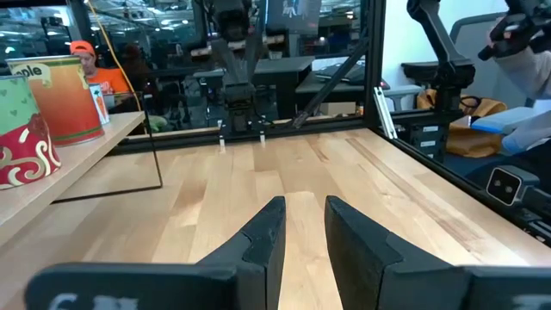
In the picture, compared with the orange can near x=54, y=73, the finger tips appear lower.
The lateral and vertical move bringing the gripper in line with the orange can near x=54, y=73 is 25 centimetres left and 4 centimetres up.
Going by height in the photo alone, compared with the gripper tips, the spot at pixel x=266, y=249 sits lower.
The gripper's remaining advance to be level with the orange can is 22 centimetres.
